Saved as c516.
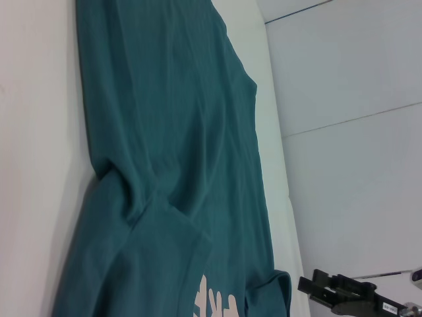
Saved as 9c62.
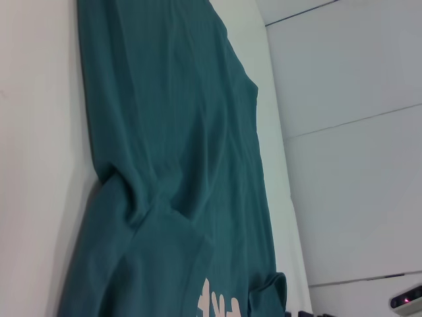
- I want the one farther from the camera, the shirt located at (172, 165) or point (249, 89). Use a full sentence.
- Between the shirt located at (172, 165) and point (249, 89), the one lying at greater depth is point (249, 89).
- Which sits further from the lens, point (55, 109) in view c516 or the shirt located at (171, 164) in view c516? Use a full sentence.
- Of the shirt located at (171, 164) in view c516 and point (55, 109) in view c516, the more distant from the viewpoint is the shirt located at (171, 164) in view c516.
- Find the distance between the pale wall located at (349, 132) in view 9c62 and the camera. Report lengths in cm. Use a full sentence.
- Looking through the camera, the pale wall located at (349, 132) in view 9c62 is about 102.5 centimetres away.
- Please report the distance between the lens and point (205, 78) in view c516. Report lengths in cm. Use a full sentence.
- Relative to the camera, point (205, 78) in view c516 sits at a depth of 52.6 centimetres.
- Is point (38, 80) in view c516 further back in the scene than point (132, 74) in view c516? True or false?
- False.
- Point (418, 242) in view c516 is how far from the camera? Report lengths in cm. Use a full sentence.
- Point (418, 242) in view c516 sits 87.6 centimetres from the camera.
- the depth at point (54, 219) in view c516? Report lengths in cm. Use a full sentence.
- Seen from the camera, point (54, 219) in view c516 lies at a depth of 22.0 centimetres.
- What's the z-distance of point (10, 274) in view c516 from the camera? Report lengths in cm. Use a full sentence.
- From the lens, point (10, 274) in view c516 is about 18.6 centimetres away.
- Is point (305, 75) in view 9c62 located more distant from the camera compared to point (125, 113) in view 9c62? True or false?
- True.
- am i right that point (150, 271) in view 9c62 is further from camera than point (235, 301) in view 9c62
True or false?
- False.
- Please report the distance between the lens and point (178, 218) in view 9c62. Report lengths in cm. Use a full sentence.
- The range from the camera to point (178, 218) in view 9c62 is 30.5 centimetres.
